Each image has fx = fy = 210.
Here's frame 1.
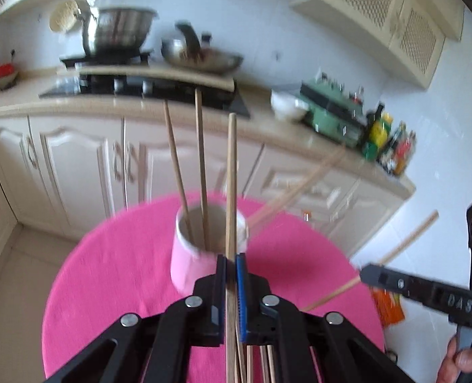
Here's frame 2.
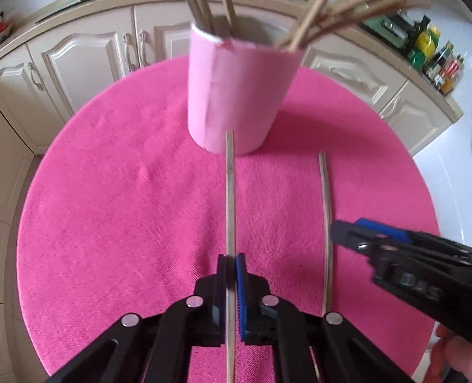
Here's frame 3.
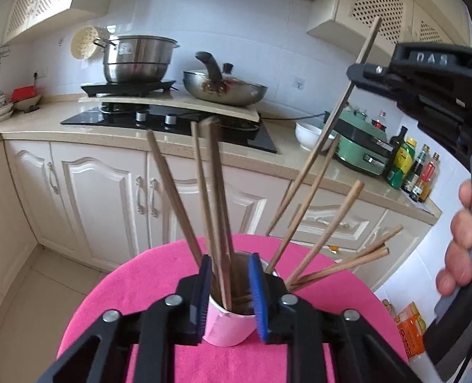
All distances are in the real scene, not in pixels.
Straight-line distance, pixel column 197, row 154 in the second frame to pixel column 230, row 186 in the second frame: 2.1 inches.
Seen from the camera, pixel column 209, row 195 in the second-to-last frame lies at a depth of 6.2 inches.
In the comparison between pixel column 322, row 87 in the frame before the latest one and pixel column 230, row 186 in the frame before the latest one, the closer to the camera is pixel column 230, row 186 in the frame before the latest one.
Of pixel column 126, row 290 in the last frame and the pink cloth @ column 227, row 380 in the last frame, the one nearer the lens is the pink cloth @ column 227, row 380 in the last frame.
